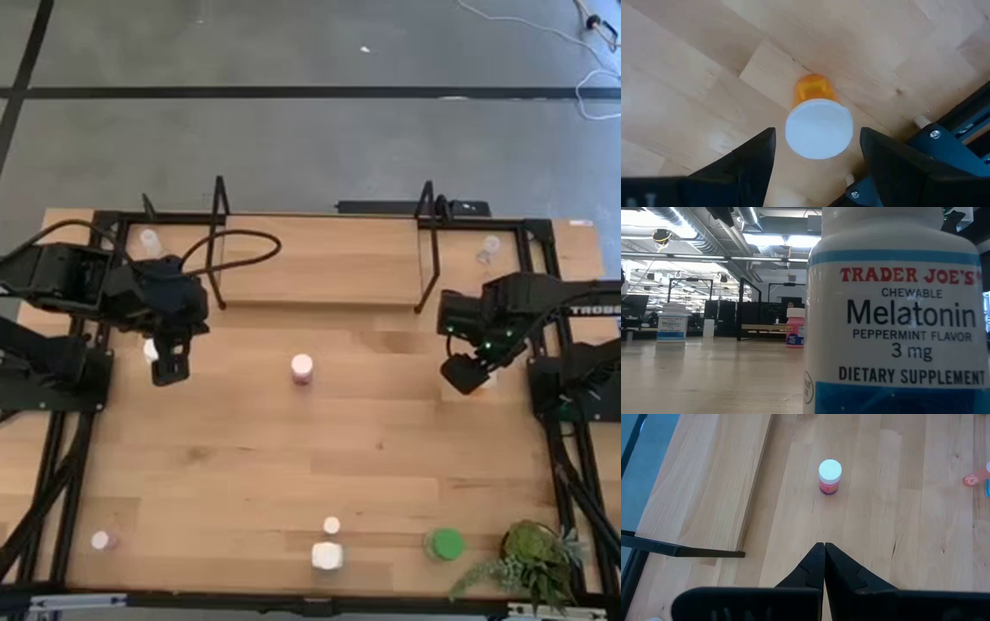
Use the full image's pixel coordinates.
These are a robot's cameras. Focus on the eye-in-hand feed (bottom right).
the white cap at pixel (830, 476) side-to-side offset from the jaws - right 2.8 cm
approach-axis distance from the jaw tips to the white cap at pixel (830, 476) - 22.4 cm
Cam-frame TCP up/down to face the white cap at pixel (830, 476) - up
